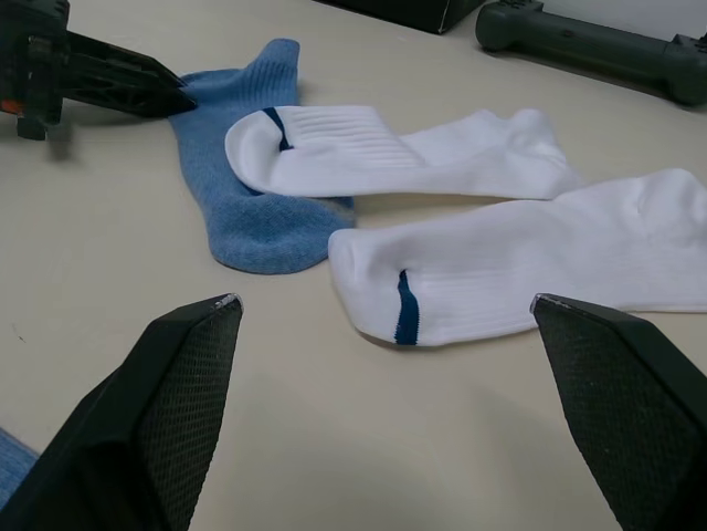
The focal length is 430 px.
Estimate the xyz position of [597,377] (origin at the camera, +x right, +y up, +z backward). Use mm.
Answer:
(44, -20, -77)

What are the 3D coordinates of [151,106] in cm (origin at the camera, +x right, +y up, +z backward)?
(-12.0, 9.6, -25.9)

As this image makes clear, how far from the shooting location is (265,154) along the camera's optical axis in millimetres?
234

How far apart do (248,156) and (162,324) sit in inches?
6.55

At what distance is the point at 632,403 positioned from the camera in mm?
67

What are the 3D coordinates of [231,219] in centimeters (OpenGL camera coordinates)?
(-5.4, 2.1, -19.5)

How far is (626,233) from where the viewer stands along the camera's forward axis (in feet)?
0.750

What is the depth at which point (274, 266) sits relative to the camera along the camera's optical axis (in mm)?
186

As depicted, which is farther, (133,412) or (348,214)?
(348,214)

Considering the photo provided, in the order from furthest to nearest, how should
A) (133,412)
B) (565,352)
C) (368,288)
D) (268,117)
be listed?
(268,117) → (368,288) → (565,352) → (133,412)

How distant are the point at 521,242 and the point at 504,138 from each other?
10.5cm

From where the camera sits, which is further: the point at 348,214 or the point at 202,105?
the point at 202,105

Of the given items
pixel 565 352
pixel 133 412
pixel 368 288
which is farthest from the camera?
pixel 368 288

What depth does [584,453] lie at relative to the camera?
0.081m

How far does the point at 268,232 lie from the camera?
196 millimetres

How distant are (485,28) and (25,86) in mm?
388

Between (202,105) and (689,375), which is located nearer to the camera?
(689,375)

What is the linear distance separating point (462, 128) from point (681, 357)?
247mm

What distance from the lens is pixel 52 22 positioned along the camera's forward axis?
0.658 feet

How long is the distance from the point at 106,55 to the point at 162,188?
0.272ft

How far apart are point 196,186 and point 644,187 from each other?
0.259m

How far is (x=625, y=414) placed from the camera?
6.9 cm

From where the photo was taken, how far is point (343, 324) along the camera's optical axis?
0.561 feet
